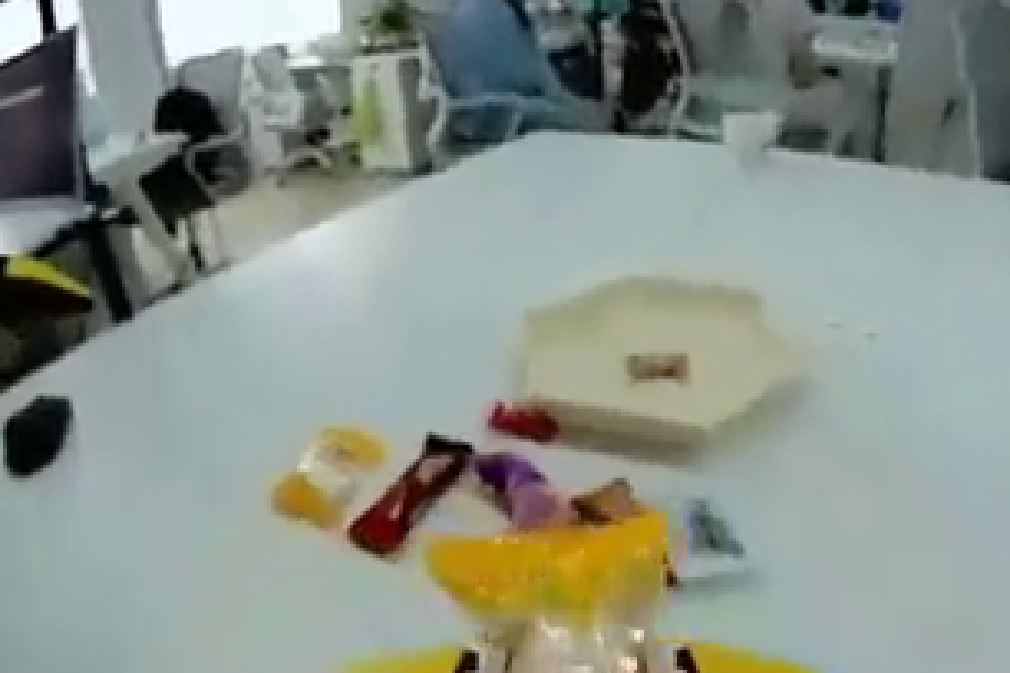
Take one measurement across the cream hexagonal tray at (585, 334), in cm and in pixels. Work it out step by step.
True size: about 20.2 cm
Opposite edges: (523, 361), (800, 361)
Size in the image = 800 - 523 = 277 px
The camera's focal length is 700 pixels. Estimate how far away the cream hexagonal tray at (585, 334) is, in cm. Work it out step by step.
Depth = focal length * true size / size in the image = 700 * 20.2 / 277 = 51.0 cm
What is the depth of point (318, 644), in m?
0.310
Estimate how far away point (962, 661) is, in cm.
26.8
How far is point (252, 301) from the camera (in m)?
0.695
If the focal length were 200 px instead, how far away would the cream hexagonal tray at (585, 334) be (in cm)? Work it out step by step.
Depth = focal length * true size / size in the image = 200 * 20.2 / 277 = 14.6 cm
